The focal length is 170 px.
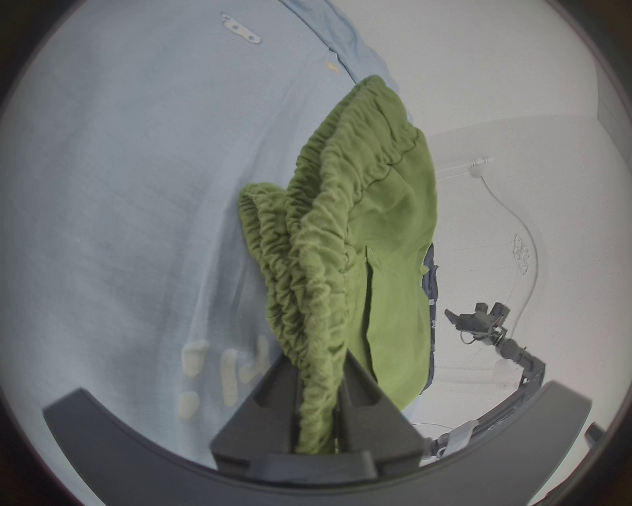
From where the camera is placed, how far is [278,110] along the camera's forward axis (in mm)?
102

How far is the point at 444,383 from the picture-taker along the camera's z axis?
64.6 centimetres

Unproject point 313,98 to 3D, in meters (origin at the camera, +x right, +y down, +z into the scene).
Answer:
(-0.003, -0.160, 0.138)

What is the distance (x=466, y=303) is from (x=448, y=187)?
2.578 ft

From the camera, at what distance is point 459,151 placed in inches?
39.70

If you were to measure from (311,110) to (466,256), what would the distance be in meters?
1.11

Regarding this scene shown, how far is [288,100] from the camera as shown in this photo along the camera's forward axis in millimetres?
109

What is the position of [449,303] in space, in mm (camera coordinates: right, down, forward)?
(752, 282, 790)

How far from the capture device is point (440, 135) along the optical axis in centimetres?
117.0

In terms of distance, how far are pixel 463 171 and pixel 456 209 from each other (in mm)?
326

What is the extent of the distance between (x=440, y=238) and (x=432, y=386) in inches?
34.94

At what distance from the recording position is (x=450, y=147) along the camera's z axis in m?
1.08

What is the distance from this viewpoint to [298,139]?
0.12 metres

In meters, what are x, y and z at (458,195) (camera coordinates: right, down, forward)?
(0.961, -0.390, 0.906)

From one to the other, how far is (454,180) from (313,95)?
52.02 inches

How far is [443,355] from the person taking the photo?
28.04 inches

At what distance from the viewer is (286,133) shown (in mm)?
108
